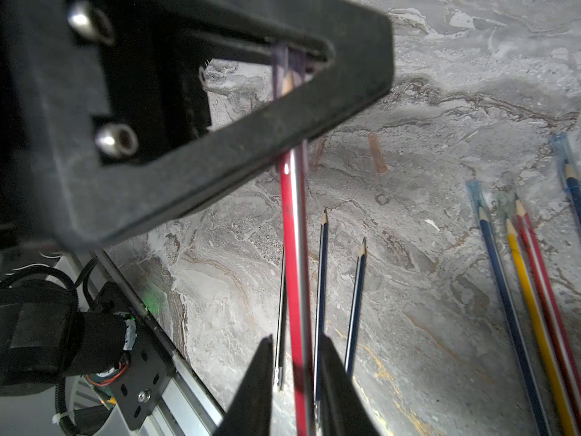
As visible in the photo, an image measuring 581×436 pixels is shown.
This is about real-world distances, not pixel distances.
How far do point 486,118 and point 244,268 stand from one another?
29.4cm

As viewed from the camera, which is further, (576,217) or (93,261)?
(93,261)

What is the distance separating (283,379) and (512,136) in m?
0.296

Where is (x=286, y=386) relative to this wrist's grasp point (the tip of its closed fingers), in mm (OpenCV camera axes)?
(-7, 95, 130)

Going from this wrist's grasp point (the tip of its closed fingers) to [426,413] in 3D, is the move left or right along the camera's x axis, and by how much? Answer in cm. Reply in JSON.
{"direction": "right", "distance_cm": 9.5}

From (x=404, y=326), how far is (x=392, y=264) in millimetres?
49

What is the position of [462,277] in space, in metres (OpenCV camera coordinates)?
(0.140, 0.045, 0.195)

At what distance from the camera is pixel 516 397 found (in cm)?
15.9

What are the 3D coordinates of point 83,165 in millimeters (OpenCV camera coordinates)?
(-40, -9, 48)

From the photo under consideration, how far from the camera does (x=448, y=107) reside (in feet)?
0.829

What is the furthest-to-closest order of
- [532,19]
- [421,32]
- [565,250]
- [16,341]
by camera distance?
1. [421,32]
2. [532,19]
3. [16,341]
4. [565,250]

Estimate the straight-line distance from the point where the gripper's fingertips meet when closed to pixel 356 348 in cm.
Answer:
13.9

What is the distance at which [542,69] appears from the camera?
8.80 inches

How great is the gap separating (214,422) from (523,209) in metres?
0.327

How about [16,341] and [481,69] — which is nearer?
[16,341]

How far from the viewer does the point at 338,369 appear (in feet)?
0.254

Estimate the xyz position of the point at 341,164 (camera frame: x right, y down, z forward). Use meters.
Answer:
(0.060, -0.059, 0.287)

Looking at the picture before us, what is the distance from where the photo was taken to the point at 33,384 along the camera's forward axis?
226 millimetres

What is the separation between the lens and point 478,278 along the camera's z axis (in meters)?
0.190

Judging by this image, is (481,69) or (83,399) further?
(83,399)

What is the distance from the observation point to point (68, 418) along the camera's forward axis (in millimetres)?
317

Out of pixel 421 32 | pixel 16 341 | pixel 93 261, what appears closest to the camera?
pixel 16 341

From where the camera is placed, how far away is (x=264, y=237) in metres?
0.299

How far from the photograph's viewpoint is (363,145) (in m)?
0.284

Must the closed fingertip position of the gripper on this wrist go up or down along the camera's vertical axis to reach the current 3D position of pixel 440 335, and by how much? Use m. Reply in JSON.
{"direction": "down", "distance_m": 0.037}

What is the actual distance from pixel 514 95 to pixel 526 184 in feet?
0.299

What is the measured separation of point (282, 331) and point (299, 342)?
18.7 centimetres
